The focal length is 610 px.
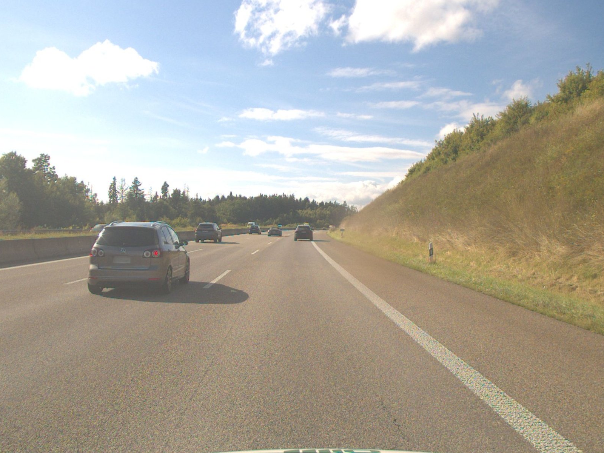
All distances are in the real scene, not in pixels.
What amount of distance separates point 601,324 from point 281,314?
524 cm

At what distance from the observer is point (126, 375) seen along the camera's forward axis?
6.28 meters

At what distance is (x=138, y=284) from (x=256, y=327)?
10.6ft

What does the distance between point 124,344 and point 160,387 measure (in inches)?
96.2

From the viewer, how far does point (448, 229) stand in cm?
3275

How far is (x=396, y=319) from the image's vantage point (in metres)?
10.3

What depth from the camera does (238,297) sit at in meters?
13.2

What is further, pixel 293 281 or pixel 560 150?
pixel 560 150

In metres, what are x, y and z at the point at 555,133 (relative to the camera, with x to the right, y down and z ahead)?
(17.04, -5.93, 40.92)

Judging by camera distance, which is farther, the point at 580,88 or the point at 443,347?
the point at 580,88

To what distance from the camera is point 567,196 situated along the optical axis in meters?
23.7

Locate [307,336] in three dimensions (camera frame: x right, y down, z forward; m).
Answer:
(0.08, 1.48, 8.61)

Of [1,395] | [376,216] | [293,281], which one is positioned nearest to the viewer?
[1,395]

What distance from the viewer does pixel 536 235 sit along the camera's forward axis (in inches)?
811

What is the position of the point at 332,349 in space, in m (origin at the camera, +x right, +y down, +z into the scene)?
(0.38, 1.47, 7.64)

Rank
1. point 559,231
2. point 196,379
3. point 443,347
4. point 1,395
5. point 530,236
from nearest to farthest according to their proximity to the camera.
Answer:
1. point 1,395
2. point 196,379
3. point 443,347
4. point 559,231
5. point 530,236

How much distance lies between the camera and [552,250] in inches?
758

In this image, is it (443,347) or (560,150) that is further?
(560,150)

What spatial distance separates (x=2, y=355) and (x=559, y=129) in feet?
134

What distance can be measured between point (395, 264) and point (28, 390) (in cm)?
2072

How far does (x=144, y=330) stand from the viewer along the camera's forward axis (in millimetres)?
8991

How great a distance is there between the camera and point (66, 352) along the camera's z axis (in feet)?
24.2

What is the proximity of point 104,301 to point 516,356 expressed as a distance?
8093 mm
